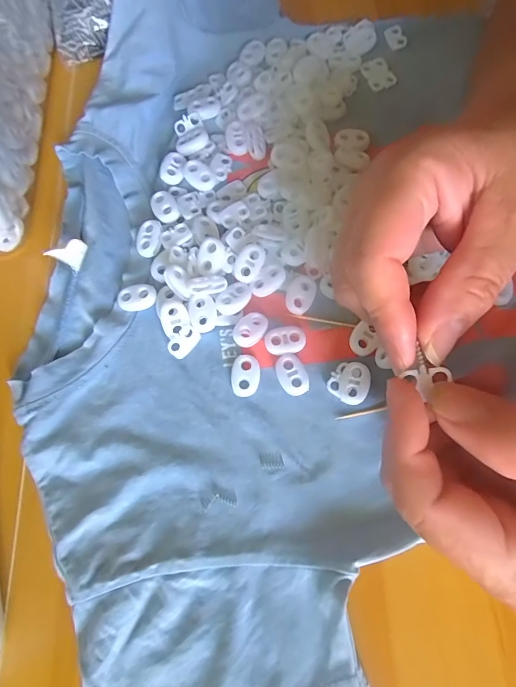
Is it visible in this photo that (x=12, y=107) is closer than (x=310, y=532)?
No

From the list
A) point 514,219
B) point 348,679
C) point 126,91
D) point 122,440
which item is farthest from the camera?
point 126,91

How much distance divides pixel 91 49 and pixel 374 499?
1.142ft

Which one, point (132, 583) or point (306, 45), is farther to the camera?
point (306, 45)

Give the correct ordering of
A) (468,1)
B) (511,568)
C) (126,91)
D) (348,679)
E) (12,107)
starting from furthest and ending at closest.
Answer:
(468,1) → (126,91) → (12,107) → (348,679) → (511,568)

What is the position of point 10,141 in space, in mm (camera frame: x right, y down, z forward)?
(-144, -118, 224)

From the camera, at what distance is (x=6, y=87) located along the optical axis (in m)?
0.224

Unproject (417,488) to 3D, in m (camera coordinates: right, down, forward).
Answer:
(0.049, 0.045, 0.121)

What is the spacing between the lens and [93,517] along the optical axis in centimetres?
18.7

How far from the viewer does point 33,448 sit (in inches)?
7.61

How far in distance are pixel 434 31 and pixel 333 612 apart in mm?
358

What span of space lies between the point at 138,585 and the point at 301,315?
156mm

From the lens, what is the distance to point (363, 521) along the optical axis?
18.4 centimetres

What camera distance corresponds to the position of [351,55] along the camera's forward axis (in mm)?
270

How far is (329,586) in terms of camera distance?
0.169 meters

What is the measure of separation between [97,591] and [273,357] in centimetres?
13.9

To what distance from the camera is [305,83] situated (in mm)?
248

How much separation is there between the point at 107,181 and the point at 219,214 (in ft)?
0.259

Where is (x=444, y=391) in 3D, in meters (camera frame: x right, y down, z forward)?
(0.064, 0.017, 0.135)

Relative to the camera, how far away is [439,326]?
0.136 meters

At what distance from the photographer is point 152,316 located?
22.0 centimetres

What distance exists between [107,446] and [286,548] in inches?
4.04

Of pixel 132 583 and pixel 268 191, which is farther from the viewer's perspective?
pixel 268 191
